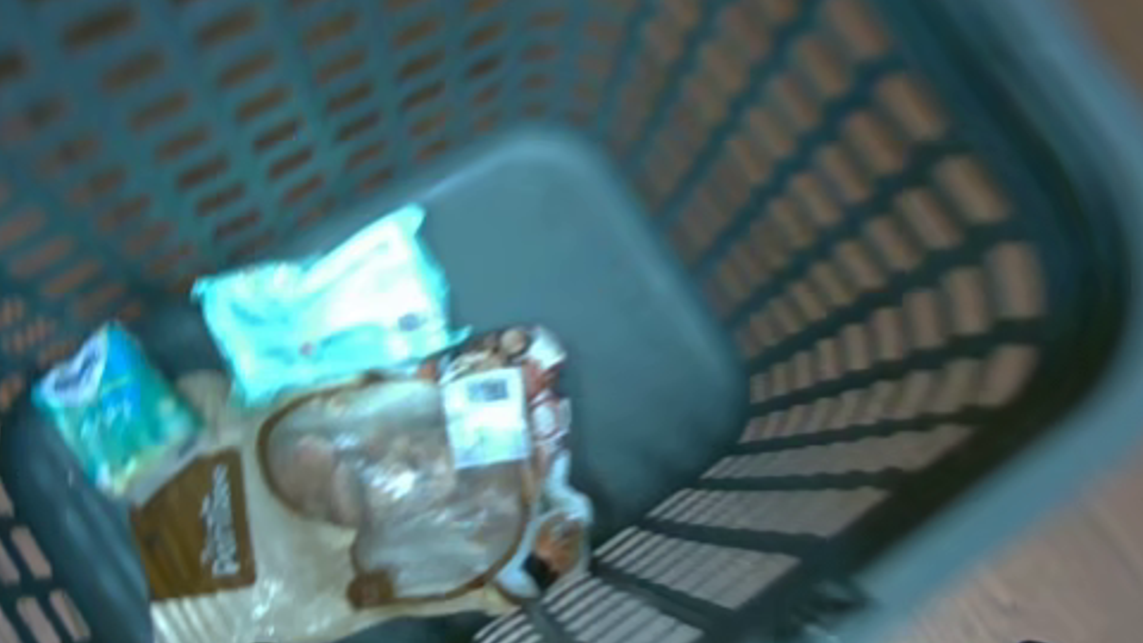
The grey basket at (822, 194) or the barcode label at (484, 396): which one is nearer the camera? The grey basket.
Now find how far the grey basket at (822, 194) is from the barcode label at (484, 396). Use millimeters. 193 mm.
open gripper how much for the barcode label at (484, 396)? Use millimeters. 39 mm.
